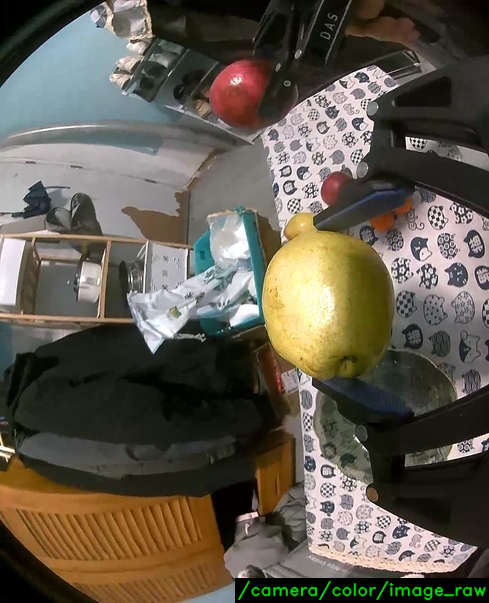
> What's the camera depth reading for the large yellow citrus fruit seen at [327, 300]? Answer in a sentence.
I'd estimate 3.3 inches.
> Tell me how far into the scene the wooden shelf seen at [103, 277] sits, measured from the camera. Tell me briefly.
26.0 inches from the camera.
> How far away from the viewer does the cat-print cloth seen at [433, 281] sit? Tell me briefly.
Roughly 10.1 inches.
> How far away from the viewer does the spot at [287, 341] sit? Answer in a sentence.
It's about 3.9 inches away.
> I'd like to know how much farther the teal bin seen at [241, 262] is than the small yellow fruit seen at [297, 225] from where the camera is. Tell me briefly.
Around 9.9 inches, I think.
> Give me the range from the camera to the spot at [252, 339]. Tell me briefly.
Looks like 30.7 inches.
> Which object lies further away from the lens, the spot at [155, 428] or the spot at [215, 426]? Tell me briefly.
the spot at [215, 426]
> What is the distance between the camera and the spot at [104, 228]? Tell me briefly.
Maybe 52.8 inches.
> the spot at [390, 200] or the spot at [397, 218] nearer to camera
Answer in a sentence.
The spot at [390, 200] is closest.
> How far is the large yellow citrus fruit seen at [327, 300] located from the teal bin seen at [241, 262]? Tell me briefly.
approx 22.9 inches
